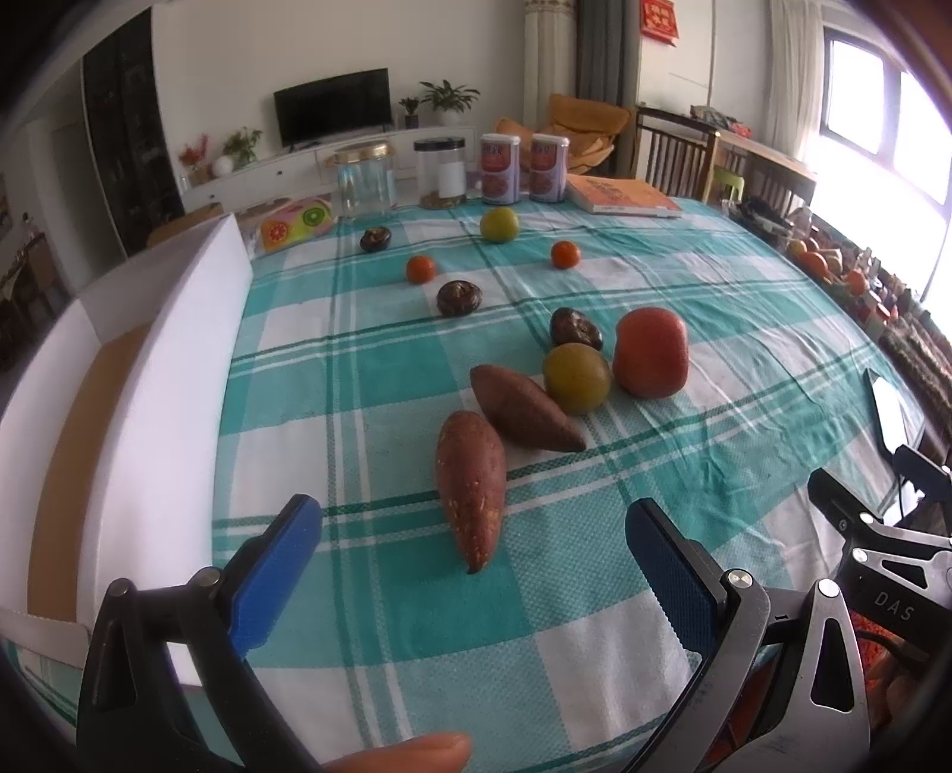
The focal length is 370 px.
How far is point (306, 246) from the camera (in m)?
0.478
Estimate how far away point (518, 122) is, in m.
2.360
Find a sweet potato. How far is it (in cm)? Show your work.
Position in the image: (470, 457)
Opposite edges: (438, 492), (504, 492)
Size in the image = 504 - 438 = 66 px
Actual size ≈ 3.6 cm
Distance from the camera = focal length × actual size / size in the image = 370 × 3.6 / 66 = 20.2 cm
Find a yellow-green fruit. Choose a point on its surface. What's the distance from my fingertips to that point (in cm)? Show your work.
Where the fingertips would meet: pixel (470, 489), depth ≈ 13.1 cm
Yellow-green fruit: pixel (576, 374), depth ≈ 23.1 cm
Forward = object depth - fingertip depth = 23.1 - 13.1 = 10.0 cm
Right of the fingertips ≈ 6.8 cm
Down from the fingertips ≈ -4.7 cm
Total distance = √(forward² + right² + down²) = √(10.0² + 6.8² + (-4.7)²) = 13.0 cm
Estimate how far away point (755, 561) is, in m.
0.168
